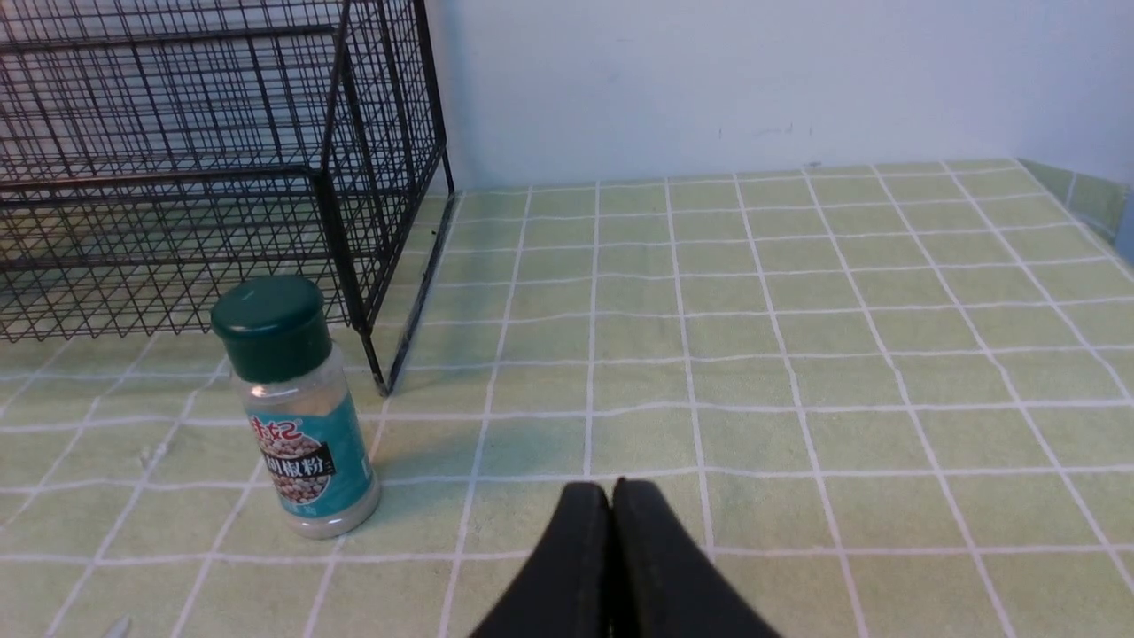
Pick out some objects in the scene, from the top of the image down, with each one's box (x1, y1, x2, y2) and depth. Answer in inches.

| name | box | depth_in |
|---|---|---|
| black wire rack | [0, 0, 454, 393] | 23.2 |
| pepper shaker bottle | [211, 276, 380, 539] | 11.1 |

